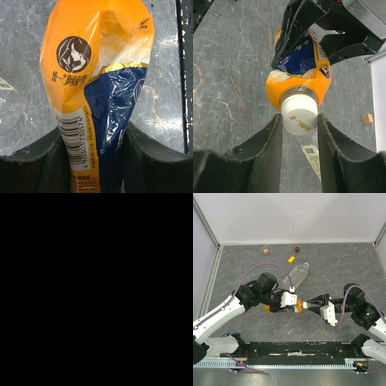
point [262, 138] range from camera (centimetres) = 9
range to the white cap at [299, 114] (centimetres) = 14
depth reading for point [383, 91] (centimetres) = 81
point [294, 110] distance from lens (centimetres) = 14
point [337, 114] depth value (centimetres) = 60
deeper of point [337, 154] and point [248, 4] = point [248, 4]
